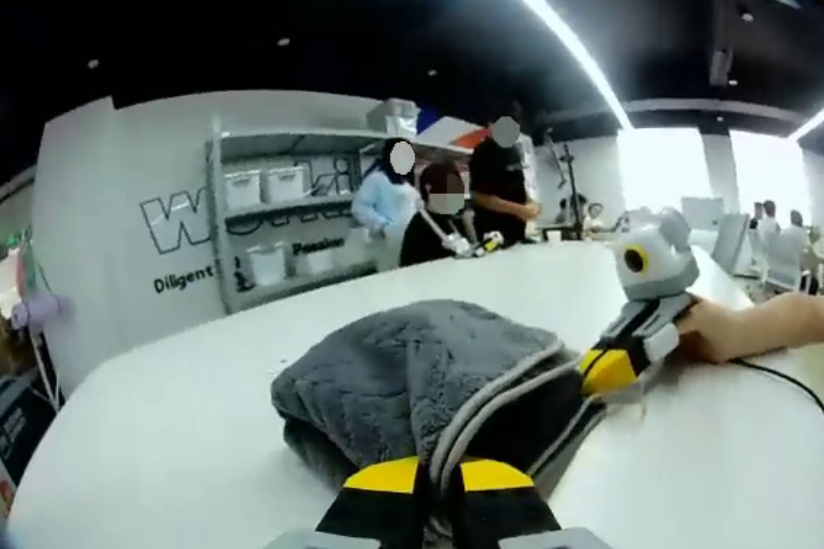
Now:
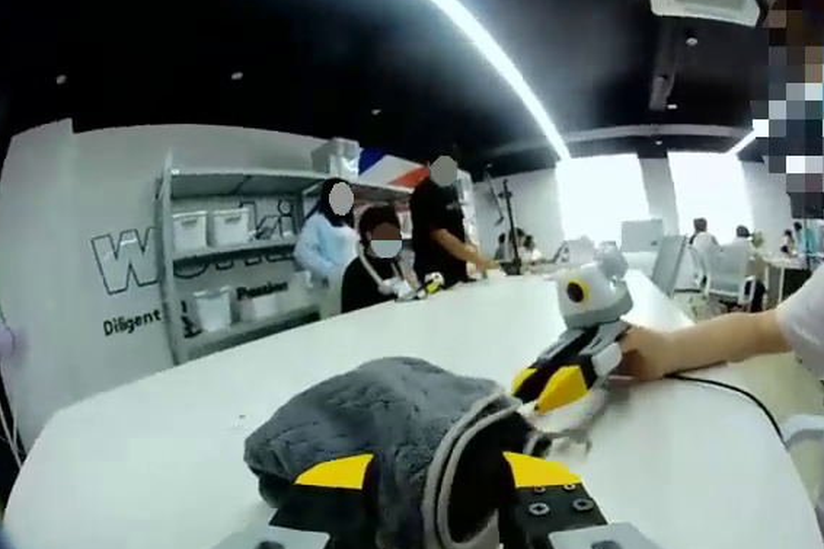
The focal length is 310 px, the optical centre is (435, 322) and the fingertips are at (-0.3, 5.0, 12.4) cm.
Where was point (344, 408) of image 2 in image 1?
[381, 347]
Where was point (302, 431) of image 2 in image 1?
[330, 371]
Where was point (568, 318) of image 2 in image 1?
[628, 289]
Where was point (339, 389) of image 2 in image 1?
[377, 326]
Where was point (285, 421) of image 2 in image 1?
[315, 360]
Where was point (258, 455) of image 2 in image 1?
[282, 396]
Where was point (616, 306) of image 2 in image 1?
[679, 277]
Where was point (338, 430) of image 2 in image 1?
[373, 371]
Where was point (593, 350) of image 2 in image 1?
[647, 331]
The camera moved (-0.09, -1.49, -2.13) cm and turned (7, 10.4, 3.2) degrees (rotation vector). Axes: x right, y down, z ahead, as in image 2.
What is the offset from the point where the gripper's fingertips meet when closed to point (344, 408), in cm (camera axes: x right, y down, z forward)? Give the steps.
Same point in image 1: (381, 347)
Lens distortion: too large to triangulate
Depth by eye ≈ 17.4 cm
Right of the camera ≈ -5.4 cm
Down from the camera ≈ 5.1 cm
Offset = (right, down, depth) - fingertips = (-5.4, 5.1, 17.4) - (-0.3, 5.0, 12.4) = (-5.1, 0.1, 5.0) cm
Would closing now pinch that exact spot? no
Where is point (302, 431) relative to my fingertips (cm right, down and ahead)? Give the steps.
Same point in image 1: (330, 371)
Lens distortion: too large to triangulate
Depth by eye ≈ 16.2 cm
Right of the camera ≈ -7.9 cm
Down from the camera ≈ 6.4 cm
Offset = (right, down, depth) - fingertips = (-7.9, 6.4, 16.2) - (-0.3, 5.0, 12.4) = (-7.6, 1.4, 3.8) cm
Would closing now pinch that exact spot? no
